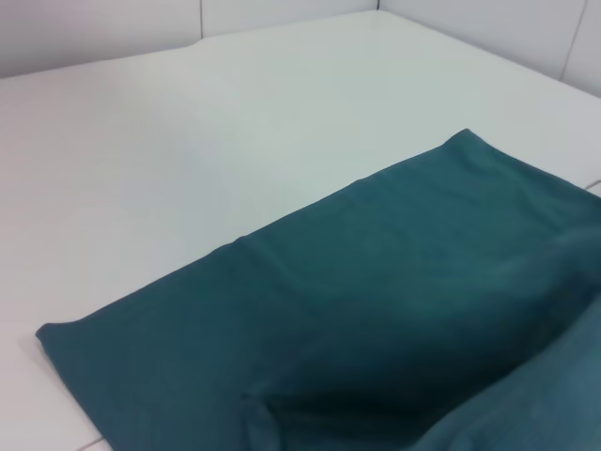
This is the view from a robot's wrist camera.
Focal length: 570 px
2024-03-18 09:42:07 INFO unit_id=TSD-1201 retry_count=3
[request] I need the actual distance from point (221, 308) to the point at (393, 301), not the on-screen one. Give it in inches. Answer in JSON.
[reply] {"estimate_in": 5.4}
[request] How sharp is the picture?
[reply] Rather soft and slightly blurry
[request] In this picture, how far from the camera is the point at (393, 301) (inches)? Answer in JSON.
[reply] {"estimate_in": 18.1}
[request] Which of these two is further from the camera: point (261, 306), point (191, 172)? Answer in JSON.
[reply] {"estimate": "point (191, 172)"}
[request] Work out how far point (452, 25) is from the camera's viewpoint. Give it in inches. Answer in JSON.
[reply] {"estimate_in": 39.8}
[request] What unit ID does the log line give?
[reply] The log line gives the unit ID as TSD-1201.
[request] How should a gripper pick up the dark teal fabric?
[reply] Pinch it gently near an edge or corner and lift slowly so it doesn't snag.
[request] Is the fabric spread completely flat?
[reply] No, part of it is bunched or folded over
